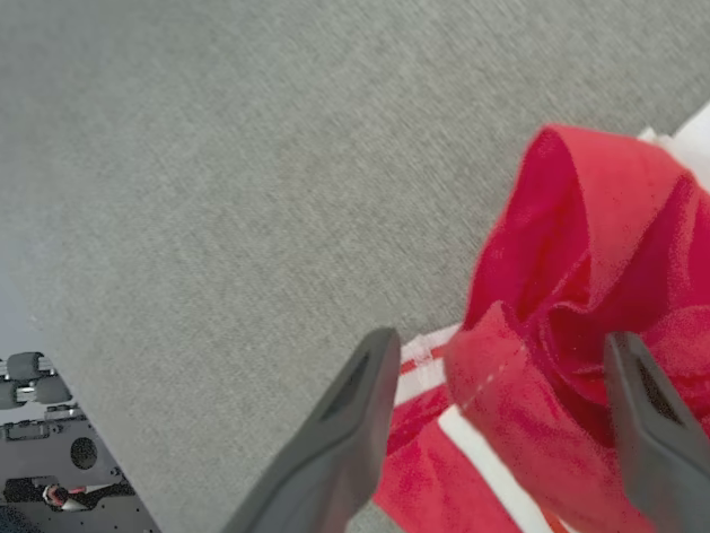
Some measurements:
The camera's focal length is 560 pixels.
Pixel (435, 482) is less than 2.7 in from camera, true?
no

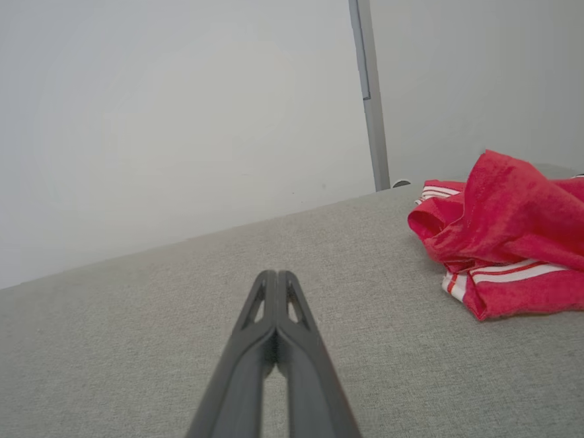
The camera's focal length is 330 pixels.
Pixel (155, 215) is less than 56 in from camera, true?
yes

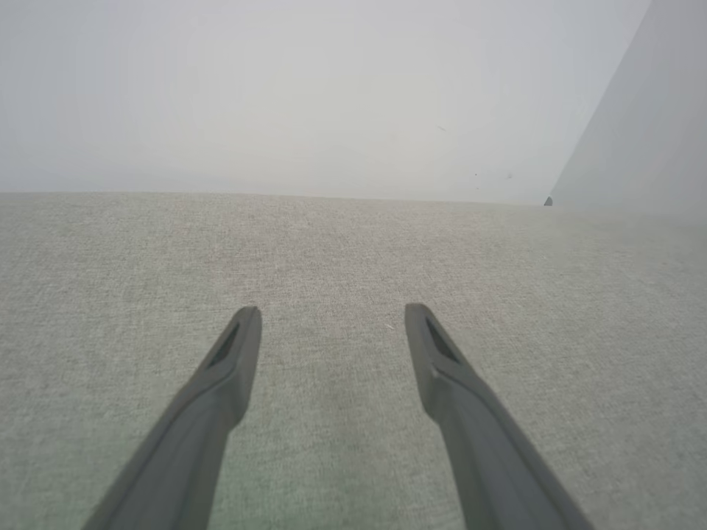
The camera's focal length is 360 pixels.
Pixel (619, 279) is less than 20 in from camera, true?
yes

